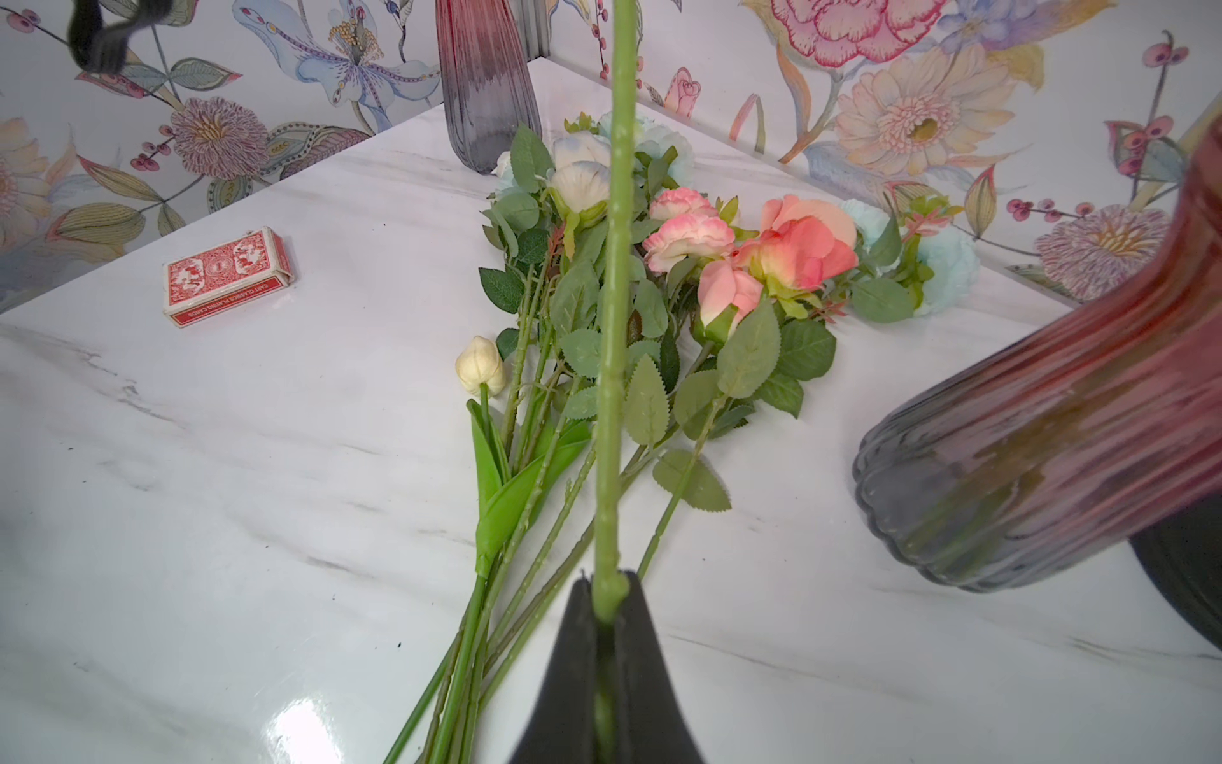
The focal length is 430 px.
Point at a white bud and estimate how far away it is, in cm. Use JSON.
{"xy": [481, 370], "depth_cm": 30.5}
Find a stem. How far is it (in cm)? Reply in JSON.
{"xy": [719, 402], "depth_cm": 25.7}
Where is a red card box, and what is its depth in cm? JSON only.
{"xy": [223, 277], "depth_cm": 37.9}
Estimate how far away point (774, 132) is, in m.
0.504
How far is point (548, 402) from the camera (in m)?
0.295
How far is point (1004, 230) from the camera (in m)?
0.403
